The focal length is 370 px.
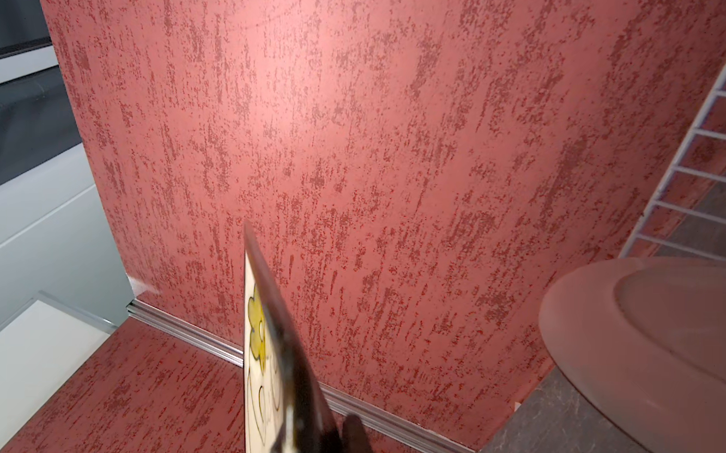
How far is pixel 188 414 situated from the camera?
2.645ft

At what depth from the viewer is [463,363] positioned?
72.7 cm

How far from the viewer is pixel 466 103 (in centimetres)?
46.7

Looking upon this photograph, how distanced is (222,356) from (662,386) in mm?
944

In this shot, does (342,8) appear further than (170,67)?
No

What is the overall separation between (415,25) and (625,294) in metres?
0.337

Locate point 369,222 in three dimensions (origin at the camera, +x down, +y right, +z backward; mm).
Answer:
(-5, 5, -598)

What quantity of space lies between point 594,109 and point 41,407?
1139mm

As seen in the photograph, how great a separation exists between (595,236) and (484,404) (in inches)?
16.20

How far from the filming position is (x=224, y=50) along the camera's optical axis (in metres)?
0.499

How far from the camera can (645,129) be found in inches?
17.49

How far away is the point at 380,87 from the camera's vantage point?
479 millimetres

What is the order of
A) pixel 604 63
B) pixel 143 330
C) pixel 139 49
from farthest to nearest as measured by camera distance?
1. pixel 143 330
2. pixel 139 49
3. pixel 604 63

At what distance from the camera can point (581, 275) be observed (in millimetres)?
261

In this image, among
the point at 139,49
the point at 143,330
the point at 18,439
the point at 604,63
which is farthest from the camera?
the point at 143,330

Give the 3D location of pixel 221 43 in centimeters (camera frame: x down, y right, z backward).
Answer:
(-24.1, -20.2, -49.5)

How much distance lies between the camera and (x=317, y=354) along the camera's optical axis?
2.776 feet

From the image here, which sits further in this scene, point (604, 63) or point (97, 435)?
point (97, 435)

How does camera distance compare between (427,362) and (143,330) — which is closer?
(427,362)

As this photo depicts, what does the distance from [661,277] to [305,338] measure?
0.691 metres

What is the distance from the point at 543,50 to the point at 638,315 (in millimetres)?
311

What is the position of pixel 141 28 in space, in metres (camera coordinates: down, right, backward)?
(-0.277, -0.332, -0.509)

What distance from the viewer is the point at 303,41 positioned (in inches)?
18.47
